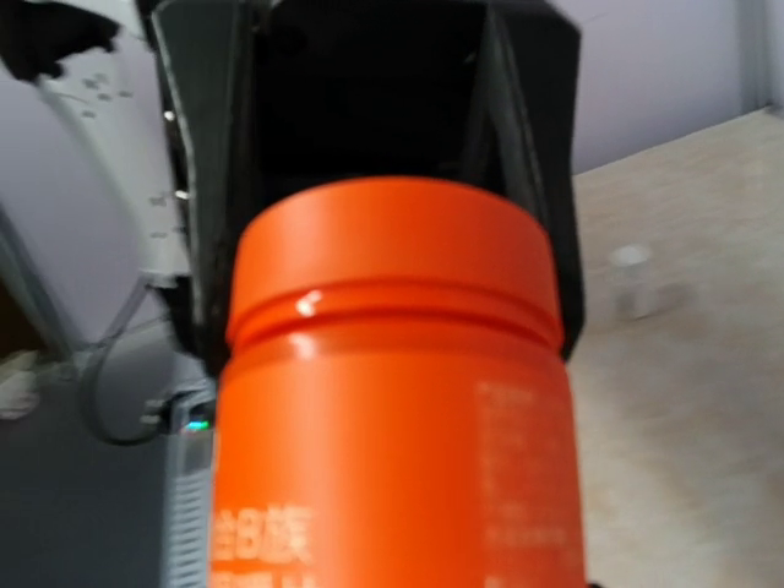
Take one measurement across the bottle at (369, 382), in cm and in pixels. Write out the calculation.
Physical size ≈ 4.6 cm
Edges: (221, 382), (567, 382)
Apparent size = 567 - 221 = 346 px
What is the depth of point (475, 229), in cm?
7.7
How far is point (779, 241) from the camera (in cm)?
54.6
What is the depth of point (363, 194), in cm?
7.7
